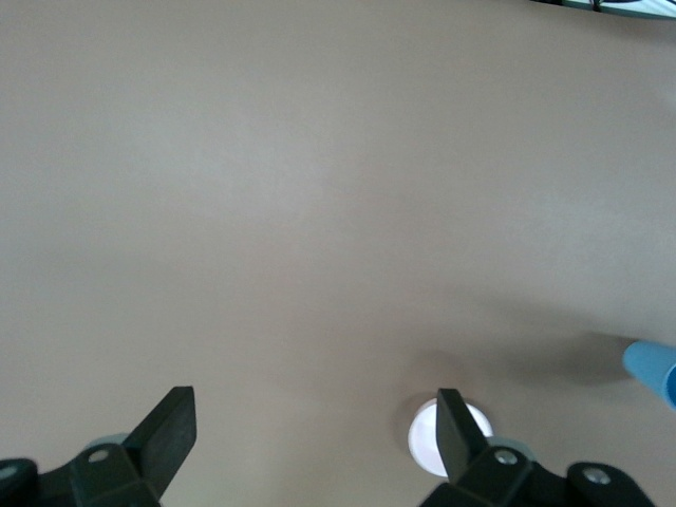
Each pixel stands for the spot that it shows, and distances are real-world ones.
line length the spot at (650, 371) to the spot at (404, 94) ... 513 millimeters
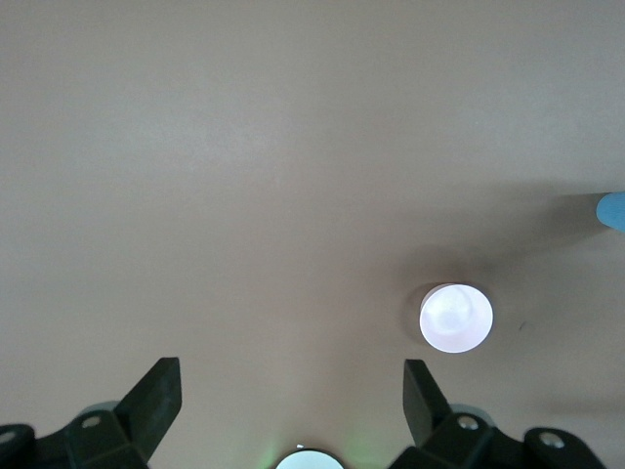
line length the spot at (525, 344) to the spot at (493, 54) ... 490 millimeters
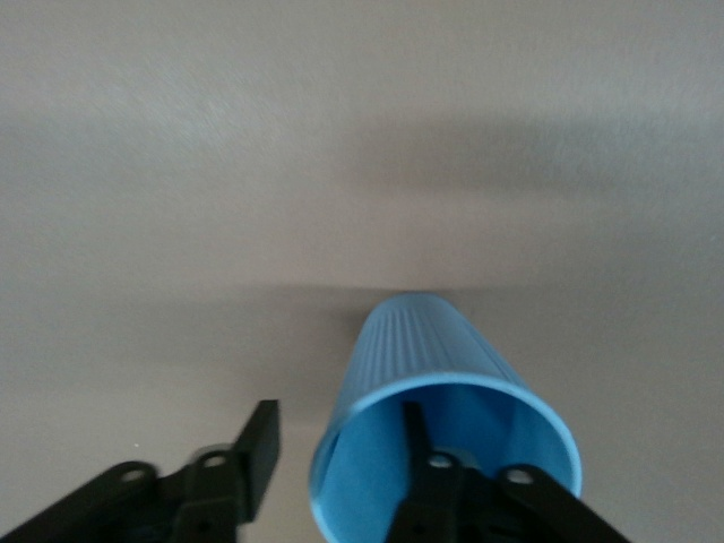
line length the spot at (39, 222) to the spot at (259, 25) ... 142 millimeters
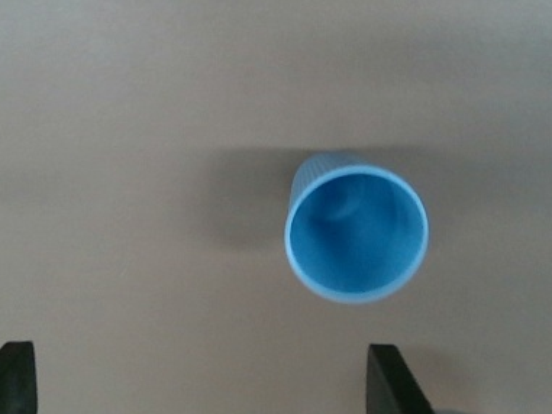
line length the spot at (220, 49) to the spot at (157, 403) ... 296 millimeters
